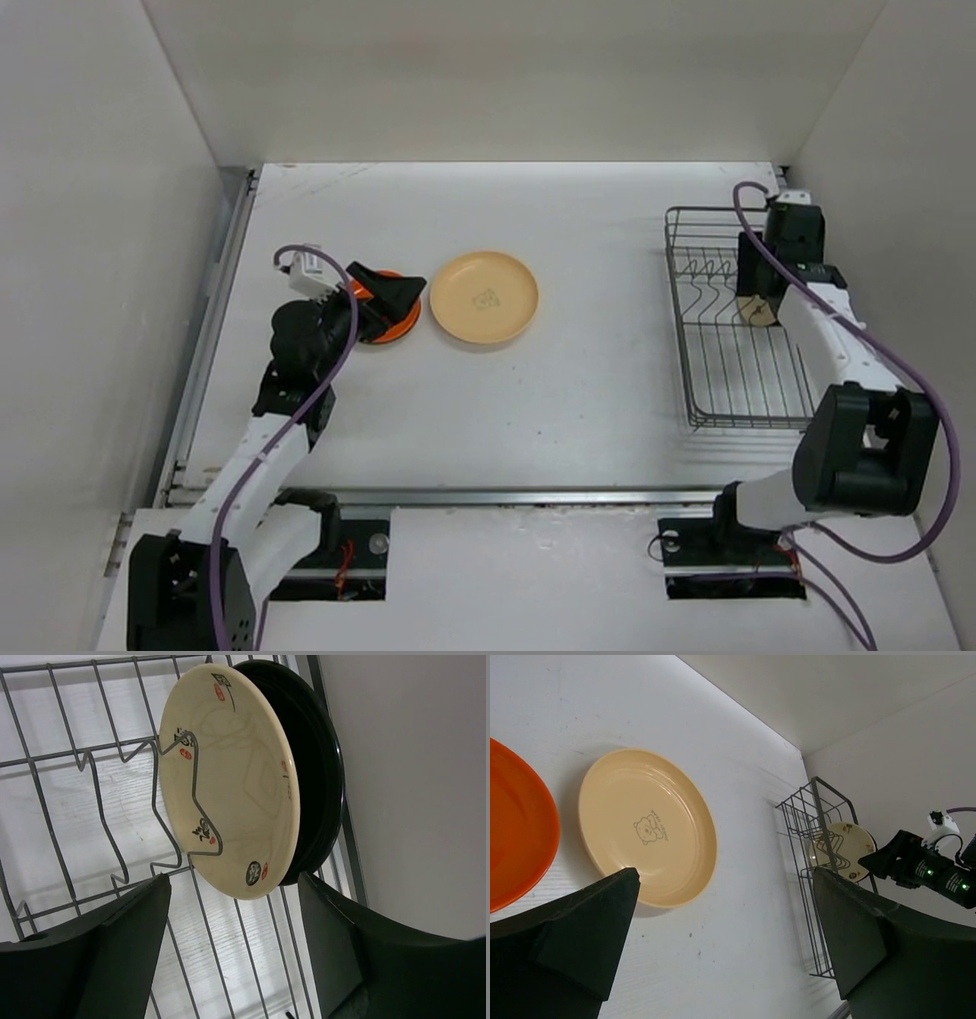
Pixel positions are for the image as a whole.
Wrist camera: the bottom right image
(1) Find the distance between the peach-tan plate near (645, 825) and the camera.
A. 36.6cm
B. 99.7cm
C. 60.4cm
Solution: A
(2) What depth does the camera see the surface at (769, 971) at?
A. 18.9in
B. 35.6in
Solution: A
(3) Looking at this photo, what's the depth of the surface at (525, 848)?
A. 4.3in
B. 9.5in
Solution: B
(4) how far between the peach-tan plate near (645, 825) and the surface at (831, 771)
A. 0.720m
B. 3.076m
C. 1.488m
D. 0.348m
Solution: A
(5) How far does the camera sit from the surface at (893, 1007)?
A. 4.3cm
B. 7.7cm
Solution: B
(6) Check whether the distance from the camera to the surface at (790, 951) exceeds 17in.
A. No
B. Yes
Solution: B
